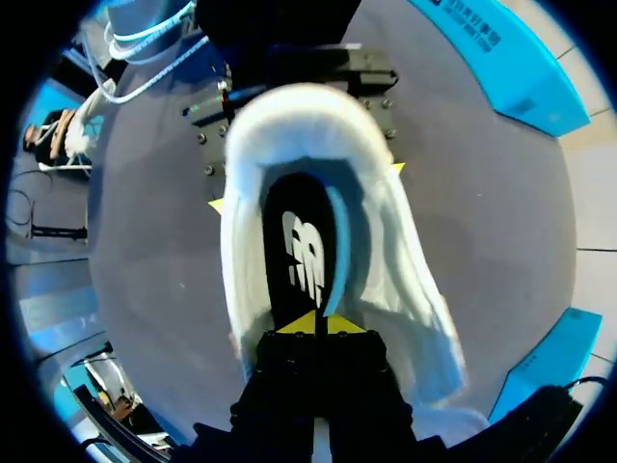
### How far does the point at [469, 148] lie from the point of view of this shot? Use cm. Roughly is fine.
Around 16 cm.

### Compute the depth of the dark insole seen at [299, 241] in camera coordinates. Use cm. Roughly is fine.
Around 12 cm.

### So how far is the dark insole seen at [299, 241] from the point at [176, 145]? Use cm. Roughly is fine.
Around 18 cm.

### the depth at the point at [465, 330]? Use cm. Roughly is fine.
Around 16 cm.

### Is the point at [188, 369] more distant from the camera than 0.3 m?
Nope.

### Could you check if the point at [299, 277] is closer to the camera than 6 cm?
Nope.

